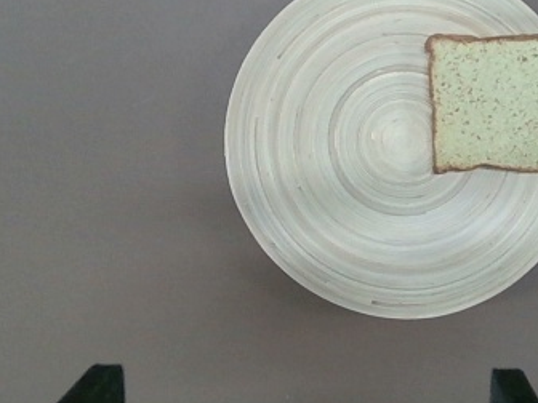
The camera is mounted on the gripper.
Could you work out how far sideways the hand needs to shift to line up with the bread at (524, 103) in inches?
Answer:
Right by 5.8 inches.
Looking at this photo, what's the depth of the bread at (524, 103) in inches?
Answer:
19.3 inches.
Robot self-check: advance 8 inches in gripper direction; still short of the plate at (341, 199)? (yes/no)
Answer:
Yes.
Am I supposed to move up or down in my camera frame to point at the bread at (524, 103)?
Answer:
Up.
